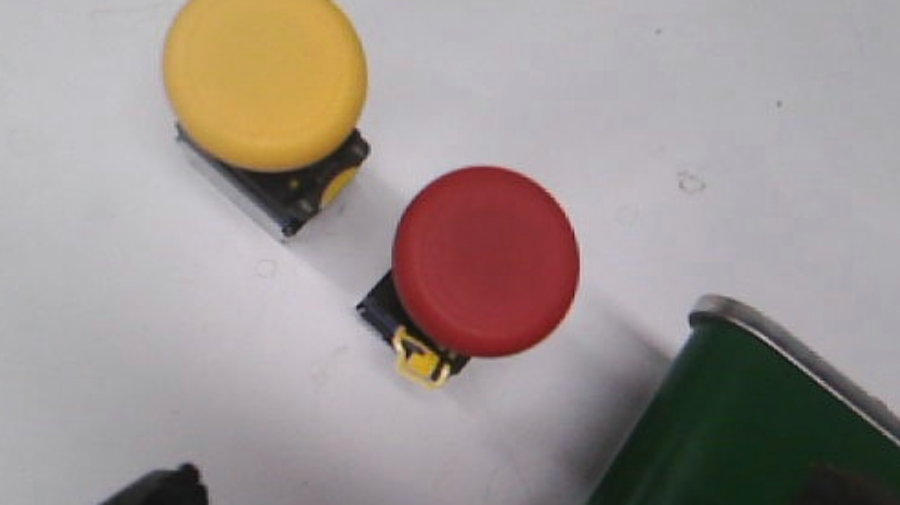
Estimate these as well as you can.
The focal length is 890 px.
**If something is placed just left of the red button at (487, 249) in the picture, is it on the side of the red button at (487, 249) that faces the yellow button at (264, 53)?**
Yes

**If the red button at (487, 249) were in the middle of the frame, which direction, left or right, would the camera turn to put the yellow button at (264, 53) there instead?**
Left

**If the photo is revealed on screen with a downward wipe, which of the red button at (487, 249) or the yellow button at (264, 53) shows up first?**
The yellow button

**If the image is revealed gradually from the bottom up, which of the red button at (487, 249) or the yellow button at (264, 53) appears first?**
The red button

